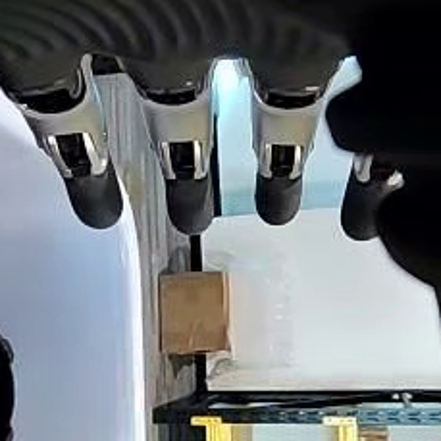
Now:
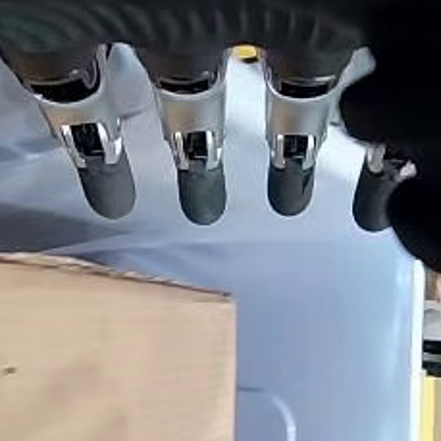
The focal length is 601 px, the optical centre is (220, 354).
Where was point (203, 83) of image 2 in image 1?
moved
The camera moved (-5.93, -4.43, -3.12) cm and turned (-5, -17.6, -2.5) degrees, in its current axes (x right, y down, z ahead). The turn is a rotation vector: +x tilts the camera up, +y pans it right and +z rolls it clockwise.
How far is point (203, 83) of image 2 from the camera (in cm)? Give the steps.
Match in image 1: it moved, so can't triangulate
Depth ≈ 13.2 cm
